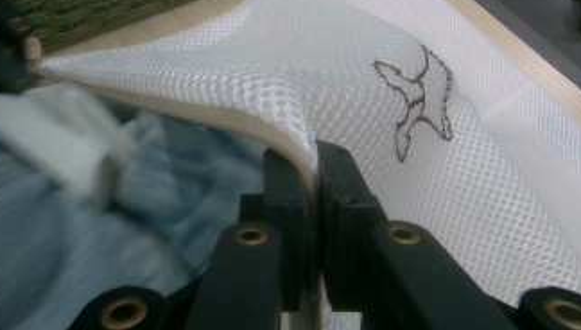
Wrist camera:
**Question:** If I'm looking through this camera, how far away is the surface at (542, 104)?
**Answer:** Roughly 368 millimetres.

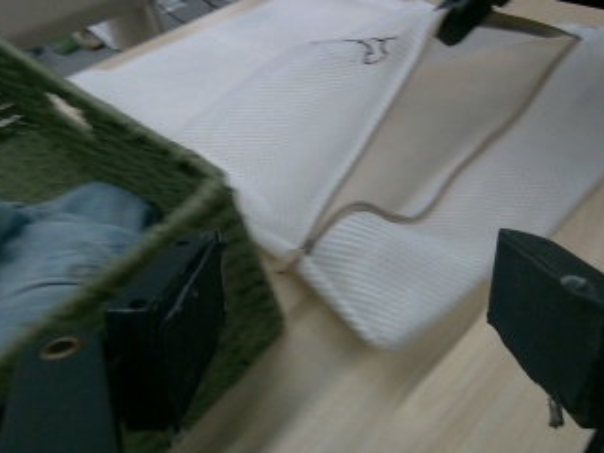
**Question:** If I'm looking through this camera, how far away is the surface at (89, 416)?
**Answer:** Roughly 53 millimetres.

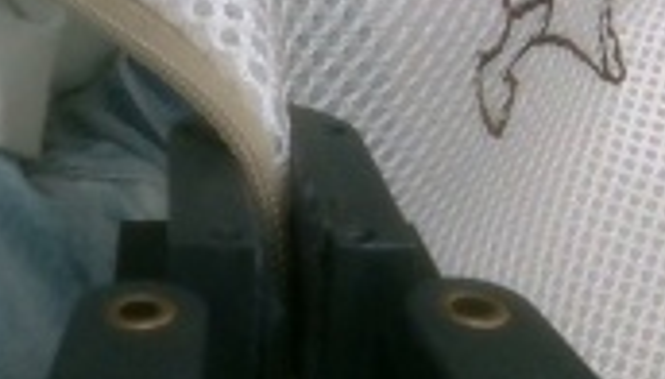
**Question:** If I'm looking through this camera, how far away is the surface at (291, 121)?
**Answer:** Roughly 102 millimetres.

